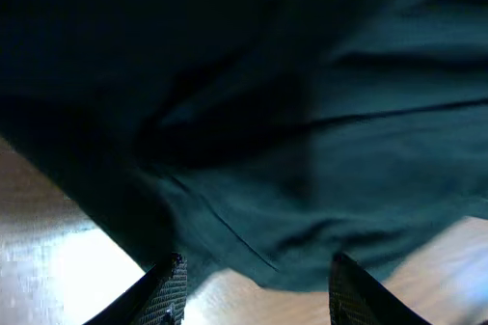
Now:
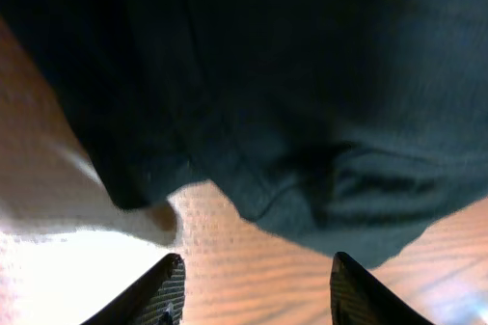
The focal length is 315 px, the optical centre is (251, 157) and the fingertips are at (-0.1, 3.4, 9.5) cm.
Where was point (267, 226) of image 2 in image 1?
[279, 287]
